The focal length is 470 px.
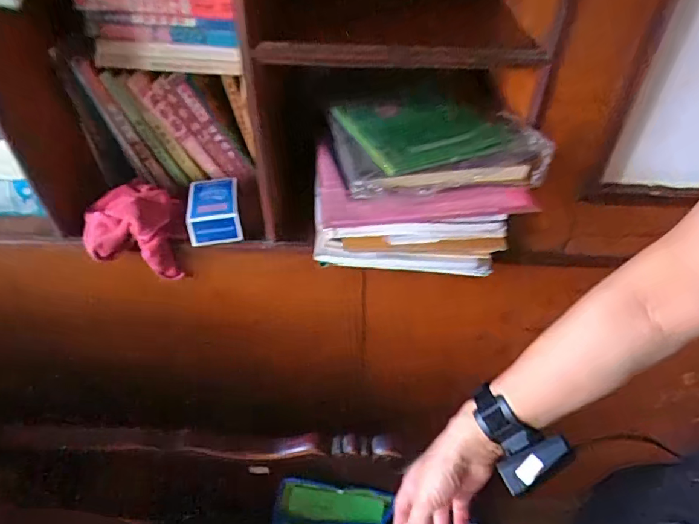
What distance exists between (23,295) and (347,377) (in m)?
0.486

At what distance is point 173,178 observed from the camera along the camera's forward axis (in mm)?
693

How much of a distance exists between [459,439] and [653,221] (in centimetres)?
36.5

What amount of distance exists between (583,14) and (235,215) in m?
0.440

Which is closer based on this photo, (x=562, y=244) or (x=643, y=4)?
(x=643, y=4)

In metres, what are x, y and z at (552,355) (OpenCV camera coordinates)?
(0.186, 0.086, 0.427)

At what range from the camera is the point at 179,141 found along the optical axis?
2.124ft

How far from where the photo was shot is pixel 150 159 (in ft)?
2.192

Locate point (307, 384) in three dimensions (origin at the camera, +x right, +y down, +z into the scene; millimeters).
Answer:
(-70, 207, 789)

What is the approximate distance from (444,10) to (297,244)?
33.4cm

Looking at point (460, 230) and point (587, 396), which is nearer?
point (587, 396)

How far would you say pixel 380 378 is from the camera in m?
0.788

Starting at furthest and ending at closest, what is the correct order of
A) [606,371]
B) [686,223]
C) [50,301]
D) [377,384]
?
[377,384] → [50,301] → [606,371] → [686,223]

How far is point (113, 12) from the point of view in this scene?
525 mm

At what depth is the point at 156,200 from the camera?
0.635 meters

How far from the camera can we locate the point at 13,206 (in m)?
0.653

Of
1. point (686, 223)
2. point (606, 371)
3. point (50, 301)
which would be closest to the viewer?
point (686, 223)

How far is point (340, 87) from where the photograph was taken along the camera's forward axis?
0.519 m

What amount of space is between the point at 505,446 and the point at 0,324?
0.689m

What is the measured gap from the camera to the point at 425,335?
755 millimetres

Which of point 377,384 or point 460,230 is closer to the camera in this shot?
point 460,230

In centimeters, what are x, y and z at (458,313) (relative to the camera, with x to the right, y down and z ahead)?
(17.0, 8.0, 73.1)

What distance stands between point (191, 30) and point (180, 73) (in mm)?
59
